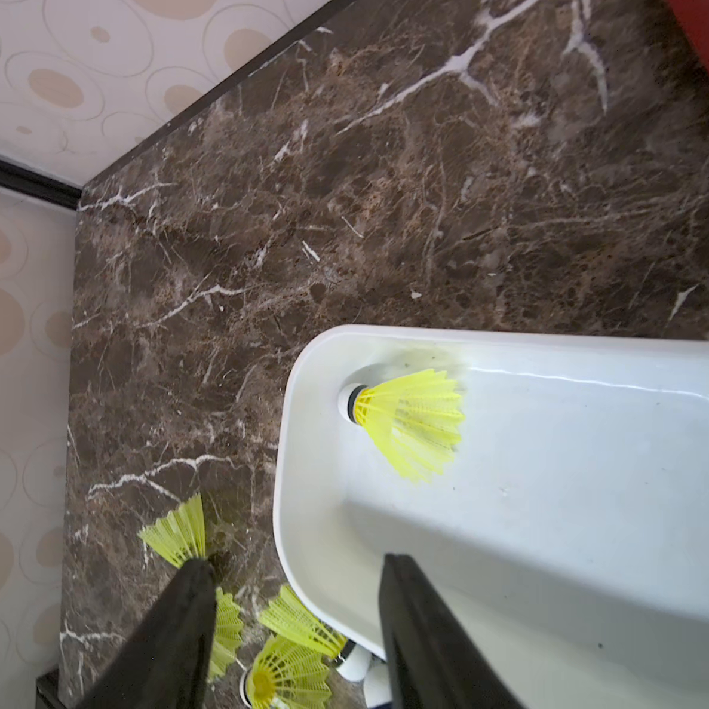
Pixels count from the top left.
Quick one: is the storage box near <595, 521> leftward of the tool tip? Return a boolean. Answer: False
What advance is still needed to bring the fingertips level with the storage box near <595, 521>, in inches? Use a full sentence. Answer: The fingertips would come level with the storage box near <595, 521> after a forward move of 3.5 inches.
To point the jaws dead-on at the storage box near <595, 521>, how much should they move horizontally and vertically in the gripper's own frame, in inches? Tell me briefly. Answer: Shift 6.1 inches right and 3.2 inches down.
